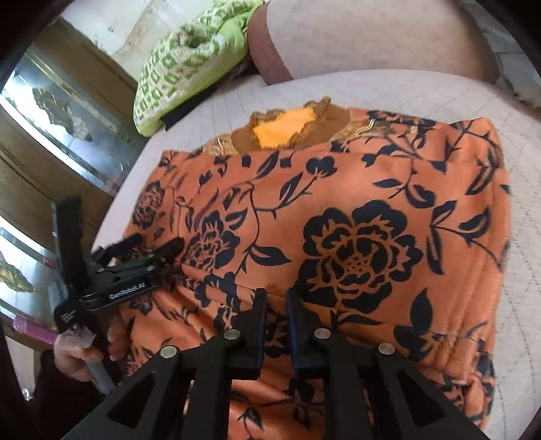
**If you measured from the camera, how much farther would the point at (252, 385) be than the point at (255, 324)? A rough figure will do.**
0.02 m

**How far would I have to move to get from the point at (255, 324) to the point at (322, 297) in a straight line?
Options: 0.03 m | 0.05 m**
0.05 m

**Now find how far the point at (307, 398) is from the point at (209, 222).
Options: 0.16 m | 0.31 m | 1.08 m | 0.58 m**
0.16 m

